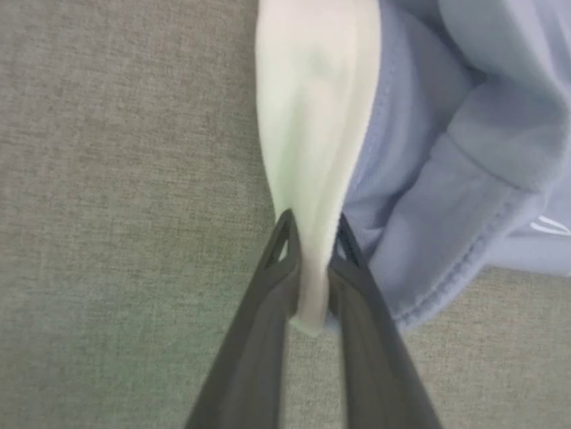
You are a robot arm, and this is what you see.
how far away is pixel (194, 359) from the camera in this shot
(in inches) That's 4.7 in.
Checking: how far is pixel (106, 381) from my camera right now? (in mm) 115 mm from the camera.
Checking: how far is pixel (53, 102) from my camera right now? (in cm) I'd say 10.6 cm.
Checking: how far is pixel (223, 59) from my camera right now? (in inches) I'd estimate 4.5 in.
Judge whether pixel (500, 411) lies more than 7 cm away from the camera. Yes
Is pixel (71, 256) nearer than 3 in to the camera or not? No
